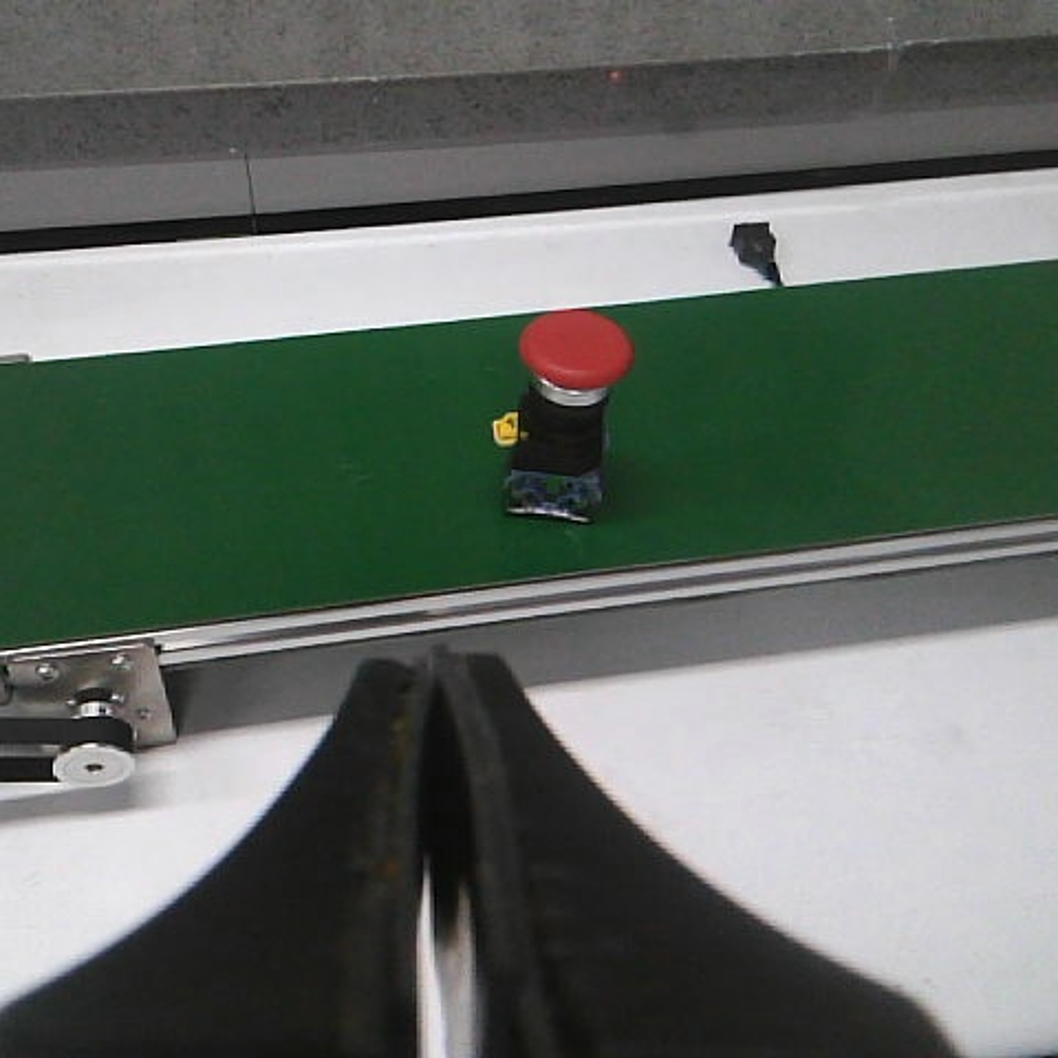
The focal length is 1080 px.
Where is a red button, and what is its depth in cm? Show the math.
Position in the image: (578, 347)
Edge pixels: (521, 349), (633, 349)
Span in the image = 633 - 521 = 112 px
Physical span ~ 3.7 cm
Depth = focal length * physical span / span in the image = 1080 * 3.7 / 112 = 35.7 cm
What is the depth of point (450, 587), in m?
0.385
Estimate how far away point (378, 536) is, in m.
0.401
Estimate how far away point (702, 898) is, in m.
0.072
